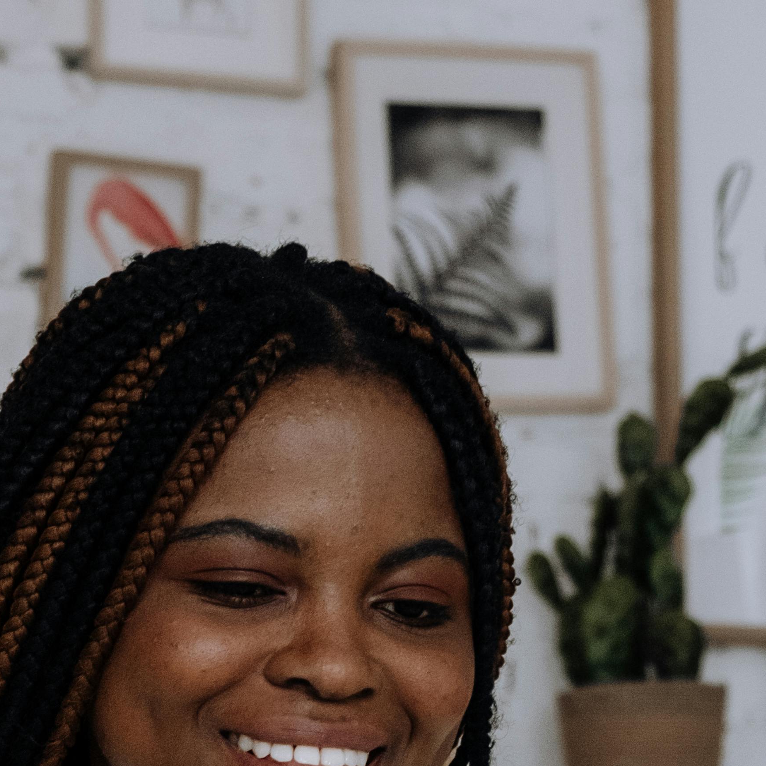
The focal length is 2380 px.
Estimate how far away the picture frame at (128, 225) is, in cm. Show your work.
Endpoints: (56, 151), (55, 314)
True size: about 17.3 cm
Size in the image = sqrt((56 - 55)^2 + (314 - 151)^2) = 163 px
Distance from the camera = focal length * true size / size in the image = 2380 * 17.3 / 163 = 252.6 cm
